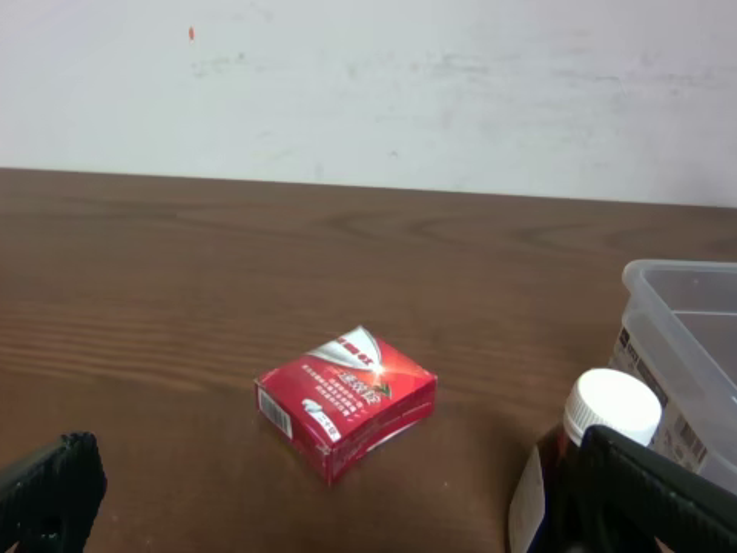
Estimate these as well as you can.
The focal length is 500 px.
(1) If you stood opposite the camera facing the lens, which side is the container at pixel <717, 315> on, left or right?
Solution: left
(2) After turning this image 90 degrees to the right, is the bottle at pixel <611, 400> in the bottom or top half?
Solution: bottom
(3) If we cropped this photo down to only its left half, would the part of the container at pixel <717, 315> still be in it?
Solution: no
